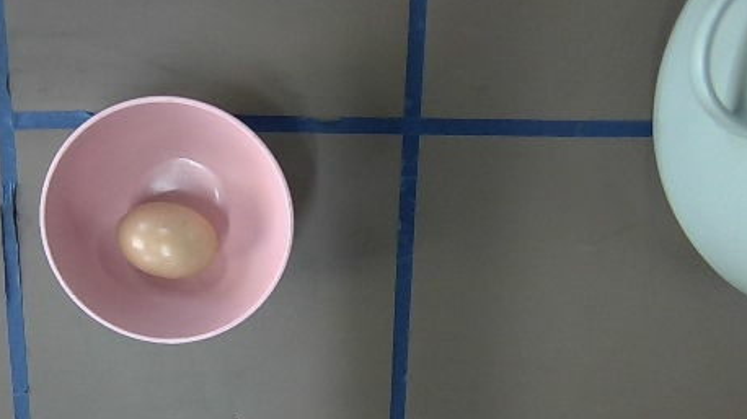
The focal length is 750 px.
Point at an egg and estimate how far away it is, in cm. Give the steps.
Pixel: (165, 238)
Opposite edges: (118, 239), (217, 239)
Size in pixels = 217 - 118 = 99 px
Physical size ≈ 5.7 cm
Depth = focal length × physical size / size in pixels = 750 × 5.7 / 99 = 43.2 cm
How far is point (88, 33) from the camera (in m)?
0.431
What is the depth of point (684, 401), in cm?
48.0
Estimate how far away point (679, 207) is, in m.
0.420
